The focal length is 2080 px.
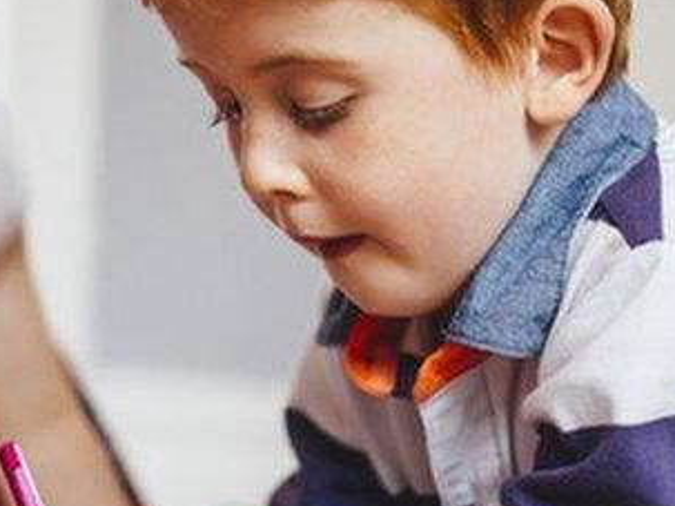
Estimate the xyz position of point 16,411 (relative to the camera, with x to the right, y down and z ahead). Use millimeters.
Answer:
(-208, 103, 1346)

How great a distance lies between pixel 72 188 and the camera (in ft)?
6.61

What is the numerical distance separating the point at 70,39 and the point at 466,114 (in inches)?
48.4

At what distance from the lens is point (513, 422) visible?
0.88m

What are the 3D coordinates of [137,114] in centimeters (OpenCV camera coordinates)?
(-20, -14, 210)

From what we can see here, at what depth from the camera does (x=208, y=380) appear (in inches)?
83.1

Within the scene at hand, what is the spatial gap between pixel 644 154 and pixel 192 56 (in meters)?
0.19

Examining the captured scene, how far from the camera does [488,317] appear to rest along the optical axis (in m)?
0.84

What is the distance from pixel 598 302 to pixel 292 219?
0.13 metres

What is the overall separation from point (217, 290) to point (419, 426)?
1191mm

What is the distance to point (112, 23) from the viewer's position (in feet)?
6.86

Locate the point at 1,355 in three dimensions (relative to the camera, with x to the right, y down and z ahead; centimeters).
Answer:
(-22, 7, 134)

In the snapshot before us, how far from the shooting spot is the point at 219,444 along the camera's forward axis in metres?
2.10

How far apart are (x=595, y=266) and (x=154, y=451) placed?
51.1 inches

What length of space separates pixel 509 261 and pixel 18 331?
573mm

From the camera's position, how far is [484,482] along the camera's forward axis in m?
0.89

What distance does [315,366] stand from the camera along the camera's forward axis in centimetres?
102

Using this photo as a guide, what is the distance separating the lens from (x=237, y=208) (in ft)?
6.97
